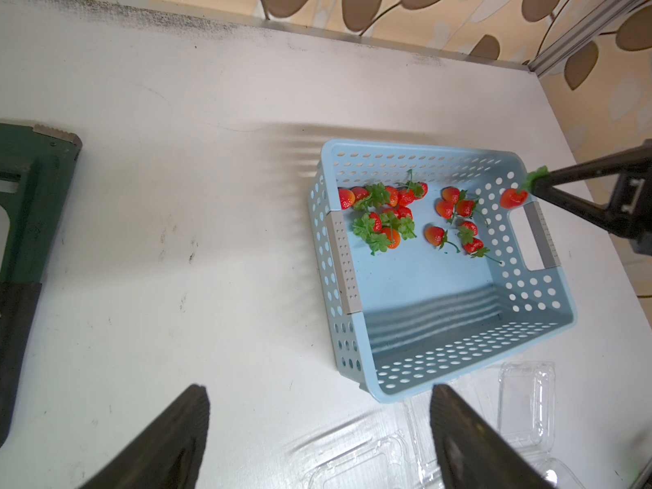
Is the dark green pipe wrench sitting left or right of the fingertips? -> Left
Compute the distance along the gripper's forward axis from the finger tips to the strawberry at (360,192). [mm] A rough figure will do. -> 265 mm
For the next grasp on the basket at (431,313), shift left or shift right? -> Right
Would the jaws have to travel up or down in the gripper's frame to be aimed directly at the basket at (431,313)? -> Down
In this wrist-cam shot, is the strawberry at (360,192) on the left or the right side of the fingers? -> Right
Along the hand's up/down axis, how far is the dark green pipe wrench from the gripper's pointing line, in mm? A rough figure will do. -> Up 49 mm
